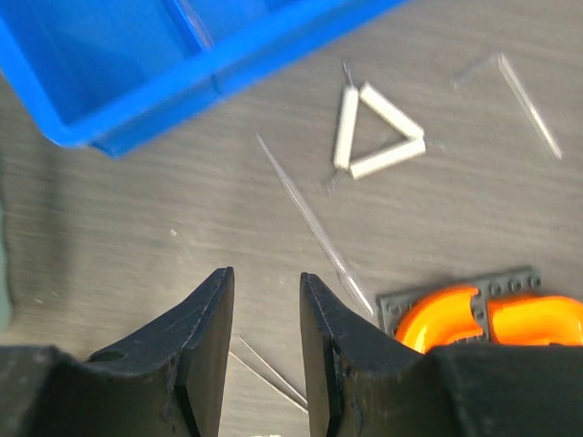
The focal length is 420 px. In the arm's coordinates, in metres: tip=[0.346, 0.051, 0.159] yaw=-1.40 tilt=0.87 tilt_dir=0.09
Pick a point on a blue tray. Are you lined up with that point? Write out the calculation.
Blue tray: pixel (115, 66)
Where the gripper would land if lowered vertically: (247, 252)
Error right in the picture ~ -0.090 m
Error up in the picture ~ 0.127 m
Picture right, in the arm's axes = (cos(yaw), sin(yaw)) = (cos(-1.40), sin(-1.40)) = (0.170, -0.985)
Picture up, in the arm's axes = (-sin(yaw), cos(yaw)) = (0.985, 0.170)
Move = error right * picture right + error up * picture up = -0.090 * (0.170, -0.985) + 0.127 * (0.985, 0.170) = (0.110, 0.110) m
New position = tip + move = (0.346, 0.051) + (0.110, 0.110) = (0.456, 0.161) m
Length of the move = sqrt(0.110**2 + 0.110**2) = 0.156 m
Lined up (within 0.02 m)? 0.156 >= 0.02, so no
